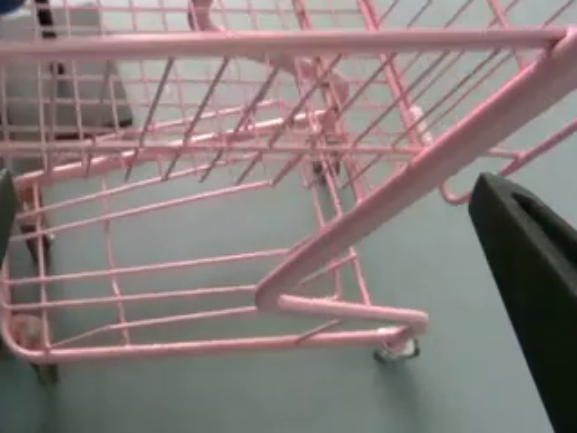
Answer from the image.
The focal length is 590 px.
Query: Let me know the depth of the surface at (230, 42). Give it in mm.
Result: 265 mm, roughly.
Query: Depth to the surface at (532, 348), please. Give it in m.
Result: Somewhere near 0.105 m.
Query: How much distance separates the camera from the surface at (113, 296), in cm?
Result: Around 93.4 cm.
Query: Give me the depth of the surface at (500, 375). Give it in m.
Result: Somewhere near 1.075 m.
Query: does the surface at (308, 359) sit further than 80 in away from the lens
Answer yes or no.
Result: no
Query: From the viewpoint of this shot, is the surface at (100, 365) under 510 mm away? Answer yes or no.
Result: no
